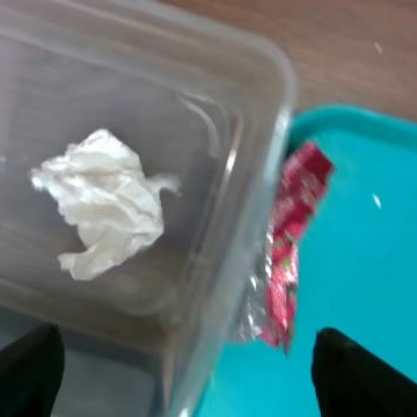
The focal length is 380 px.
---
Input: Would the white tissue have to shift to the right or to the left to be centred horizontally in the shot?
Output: right
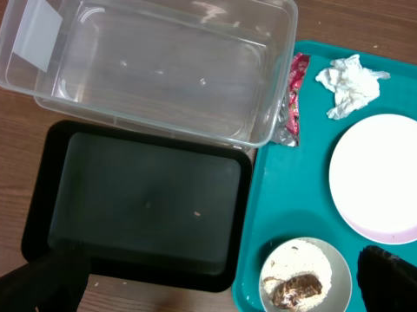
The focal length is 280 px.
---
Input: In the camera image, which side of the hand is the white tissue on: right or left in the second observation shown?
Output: right
